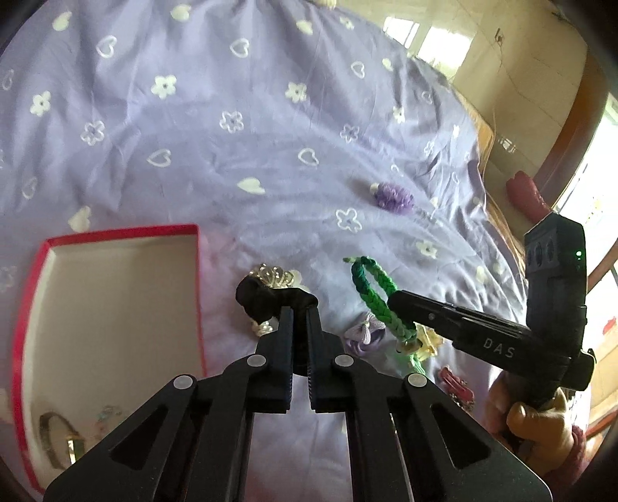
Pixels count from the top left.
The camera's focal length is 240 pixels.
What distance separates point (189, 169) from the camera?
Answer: 11.2 in.
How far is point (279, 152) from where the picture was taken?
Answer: 14.6 in.
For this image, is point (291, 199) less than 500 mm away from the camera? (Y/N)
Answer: Y.
